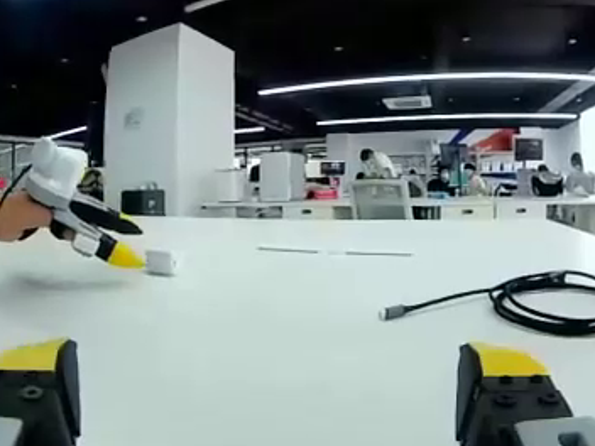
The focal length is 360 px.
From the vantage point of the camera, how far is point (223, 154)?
3.855 m

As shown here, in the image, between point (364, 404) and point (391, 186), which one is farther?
point (391, 186)

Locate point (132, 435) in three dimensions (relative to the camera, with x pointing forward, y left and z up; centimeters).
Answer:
(14.0, 7.8, -10.7)

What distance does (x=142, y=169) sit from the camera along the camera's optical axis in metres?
3.306

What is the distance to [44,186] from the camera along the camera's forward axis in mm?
342

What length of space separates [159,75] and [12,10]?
182.0 centimetres

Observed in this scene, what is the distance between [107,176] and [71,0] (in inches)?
76.34

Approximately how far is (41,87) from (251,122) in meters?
3.445

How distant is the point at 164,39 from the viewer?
3155 mm

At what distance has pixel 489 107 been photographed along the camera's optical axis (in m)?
5.255

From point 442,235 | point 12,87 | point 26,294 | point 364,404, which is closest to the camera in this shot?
point 364,404

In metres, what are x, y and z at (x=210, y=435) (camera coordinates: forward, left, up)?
(0.150, 0.040, -0.105)

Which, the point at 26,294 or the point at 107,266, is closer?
the point at 26,294

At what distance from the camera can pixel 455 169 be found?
553.5cm

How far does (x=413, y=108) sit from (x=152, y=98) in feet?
13.008

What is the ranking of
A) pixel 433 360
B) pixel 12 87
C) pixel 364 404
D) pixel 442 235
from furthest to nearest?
pixel 12 87, pixel 442 235, pixel 433 360, pixel 364 404

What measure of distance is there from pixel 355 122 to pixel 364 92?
1.705ft

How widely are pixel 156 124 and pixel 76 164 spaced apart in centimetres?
319.3

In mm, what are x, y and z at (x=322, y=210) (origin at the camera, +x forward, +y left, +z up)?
(2761, -191, 97)

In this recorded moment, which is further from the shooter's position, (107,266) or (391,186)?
(391,186)

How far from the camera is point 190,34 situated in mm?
3240

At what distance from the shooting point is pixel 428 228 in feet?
3.141

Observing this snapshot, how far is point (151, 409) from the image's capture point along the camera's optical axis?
6.50 inches
